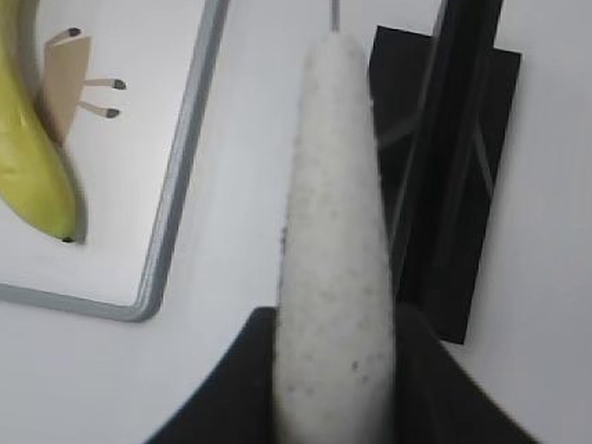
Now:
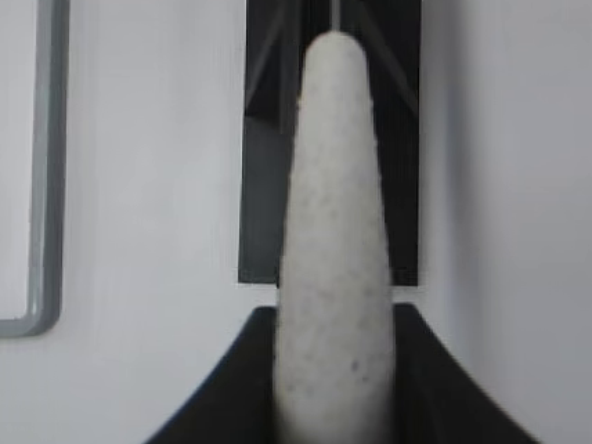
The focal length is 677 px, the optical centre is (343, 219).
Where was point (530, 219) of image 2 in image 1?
[571, 306]
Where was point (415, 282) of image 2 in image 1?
[463, 340]
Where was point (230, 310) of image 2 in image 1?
hidden
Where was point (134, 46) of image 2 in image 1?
[264, 96]
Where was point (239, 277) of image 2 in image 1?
hidden
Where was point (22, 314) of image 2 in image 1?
[132, 303]
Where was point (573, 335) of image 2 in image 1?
[590, 413]
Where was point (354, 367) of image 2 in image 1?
moved
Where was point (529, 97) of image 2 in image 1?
[588, 202]
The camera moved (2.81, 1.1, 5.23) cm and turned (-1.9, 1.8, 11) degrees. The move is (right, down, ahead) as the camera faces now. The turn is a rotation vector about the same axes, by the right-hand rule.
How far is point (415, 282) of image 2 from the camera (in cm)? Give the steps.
Same point in image 1: (463, 340)
Lens distortion: small
Corrected for the turn = (463, 340) rotated by (1.9, -1.8, -11) degrees = (459, 294)
Shift in x = 459 - 415 = 44 px
Pixels from centre = 459 - 343 = 116 px
Depth = (focal length * move right - pixels from centre * move ahead) / shift = (677 * 2.81 - 116 * 5.23) / 44 = (1902.37 - 606.68) / 44 = 1295.69 / 44 = 29.4 cm
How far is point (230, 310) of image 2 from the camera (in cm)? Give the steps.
Same point in image 1: hidden, so can't triangulate
Depth by eye ≈ 30.2 cm
